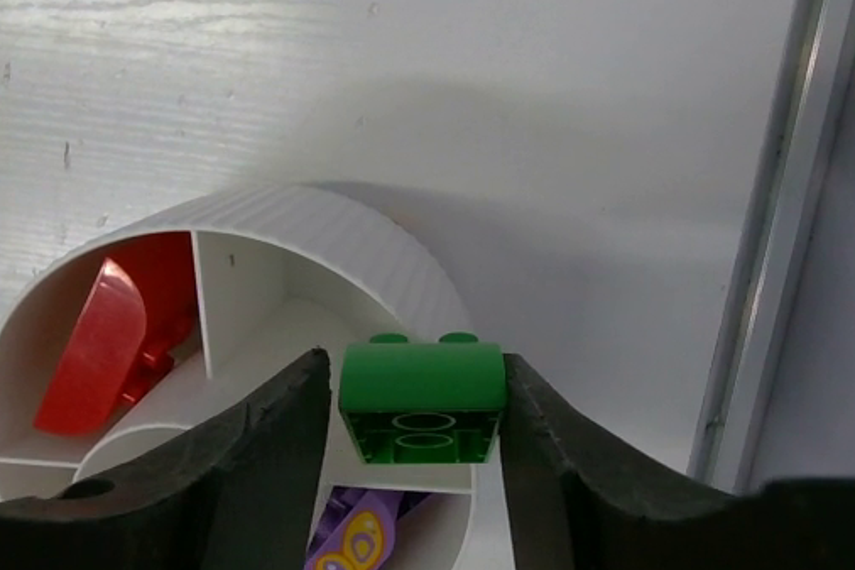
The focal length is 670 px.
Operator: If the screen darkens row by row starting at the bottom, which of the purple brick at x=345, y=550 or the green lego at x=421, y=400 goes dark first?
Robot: The purple brick
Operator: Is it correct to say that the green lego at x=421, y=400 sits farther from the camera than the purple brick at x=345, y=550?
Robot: No
